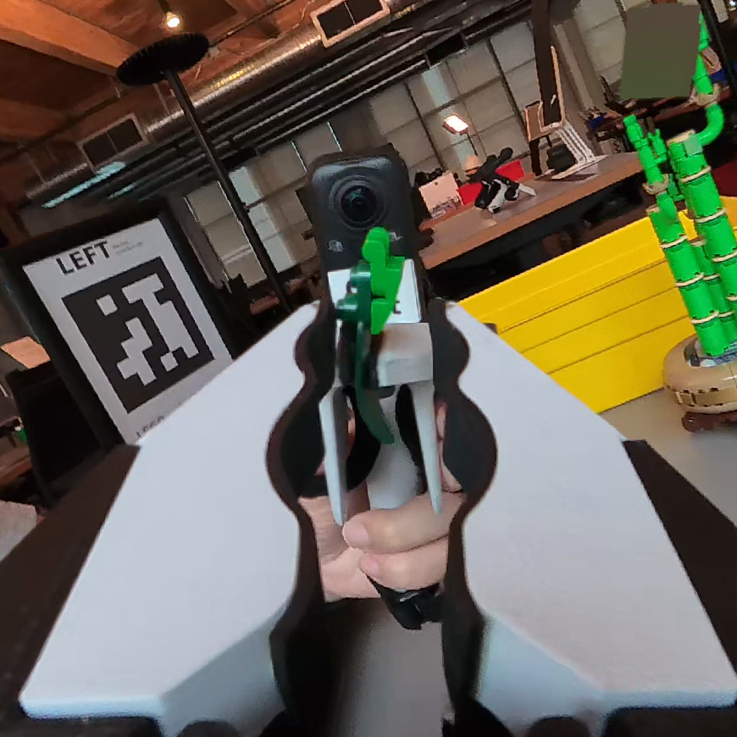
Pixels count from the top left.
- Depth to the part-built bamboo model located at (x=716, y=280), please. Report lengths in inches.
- about 16.6 inches
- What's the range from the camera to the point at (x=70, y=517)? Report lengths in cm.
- about 8.4 centimetres
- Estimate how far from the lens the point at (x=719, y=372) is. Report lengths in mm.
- about 402 millimetres
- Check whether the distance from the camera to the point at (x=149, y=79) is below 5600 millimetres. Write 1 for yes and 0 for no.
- 1
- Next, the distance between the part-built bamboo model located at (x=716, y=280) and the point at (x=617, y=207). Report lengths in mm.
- about 1514 millimetres
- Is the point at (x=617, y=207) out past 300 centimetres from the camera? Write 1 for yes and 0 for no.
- 0
